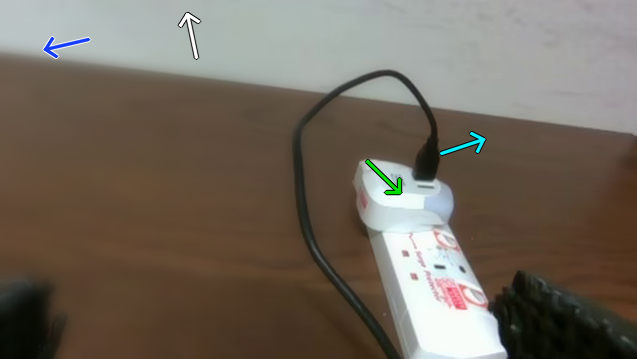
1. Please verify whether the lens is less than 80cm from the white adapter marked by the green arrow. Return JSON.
{"estimate": true}
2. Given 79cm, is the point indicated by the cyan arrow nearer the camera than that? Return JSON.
{"estimate": true}
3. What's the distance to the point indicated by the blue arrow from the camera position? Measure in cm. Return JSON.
{"estimate_cm": 55.2}
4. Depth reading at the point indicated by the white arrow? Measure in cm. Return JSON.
{"estimate_cm": 54.3}
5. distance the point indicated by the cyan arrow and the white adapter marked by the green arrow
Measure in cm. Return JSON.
{"estimate_cm": 28.5}
